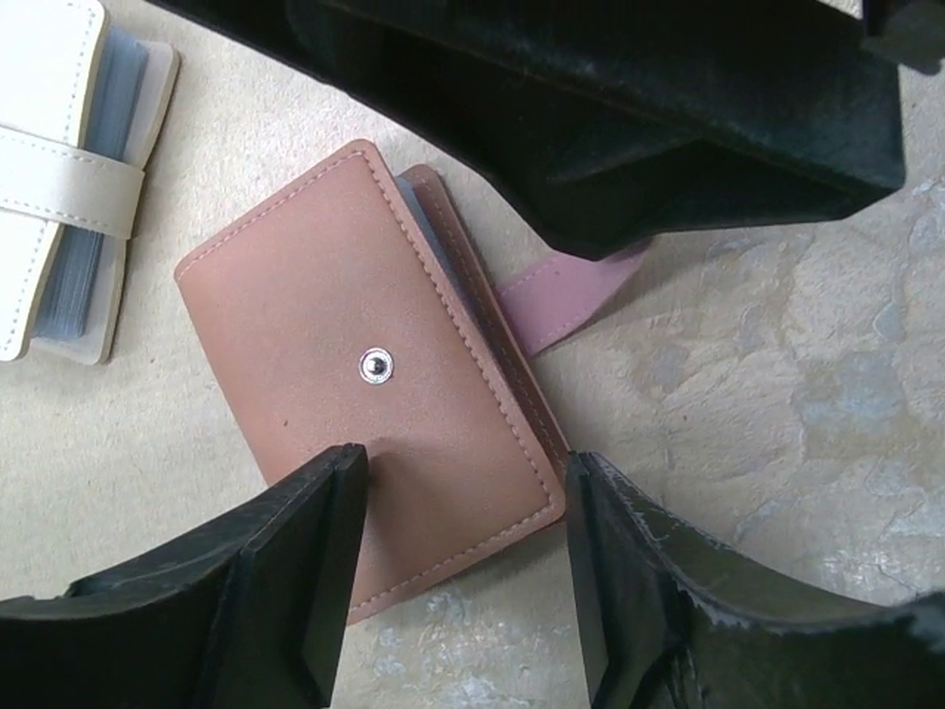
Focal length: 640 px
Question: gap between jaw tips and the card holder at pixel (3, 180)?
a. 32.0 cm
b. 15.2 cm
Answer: b

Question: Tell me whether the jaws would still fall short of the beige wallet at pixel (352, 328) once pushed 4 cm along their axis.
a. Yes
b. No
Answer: b

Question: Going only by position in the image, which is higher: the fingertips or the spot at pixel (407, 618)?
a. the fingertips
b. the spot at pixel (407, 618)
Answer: a

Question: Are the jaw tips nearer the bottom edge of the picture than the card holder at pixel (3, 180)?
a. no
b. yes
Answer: b

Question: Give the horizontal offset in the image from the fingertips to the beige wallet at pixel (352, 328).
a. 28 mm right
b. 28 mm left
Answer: b

